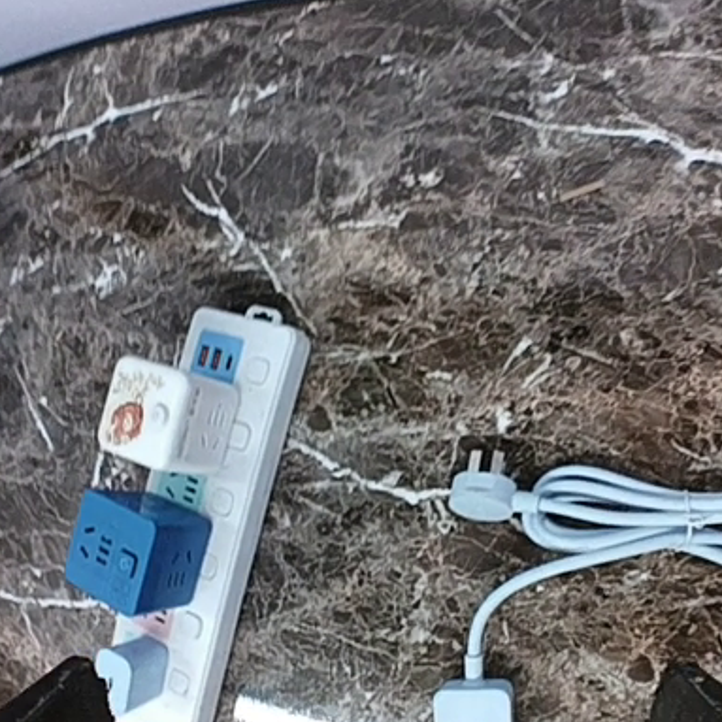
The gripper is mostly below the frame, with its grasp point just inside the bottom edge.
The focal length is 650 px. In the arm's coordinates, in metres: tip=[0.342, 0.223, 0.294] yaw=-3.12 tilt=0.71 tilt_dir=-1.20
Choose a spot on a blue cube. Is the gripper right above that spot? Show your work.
Blue cube: at (136, 557)
Where the gripper would land: (522, 565)
Error right in the image ≈ -0.198 m
Error up in the image ≈ 0.005 m
Image right, in the arm's axes = (cos(yaw), sin(yaw)) = (cos(-3.12), sin(-3.12)) = (-1.000, -0.022)
Image up, in the arm's axes = (-sin(yaw), cos(yaw)) = (0.022, -1.000)
Move = error right × image right + error up × image up = -0.198 × (-1.000, -0.022) + 0.005 × (0.022, -1.000) = (0.198, -0.001) m
New position = tip + move = (0.342, 0.223) + (0.198, -0.001) = (0.540, 0.222) m
Length of the move = √(0.198² + (-0.001)²) = 0.198 m
Lined up (within 0.02 m)? 0.198 ≥ 0.02, so no
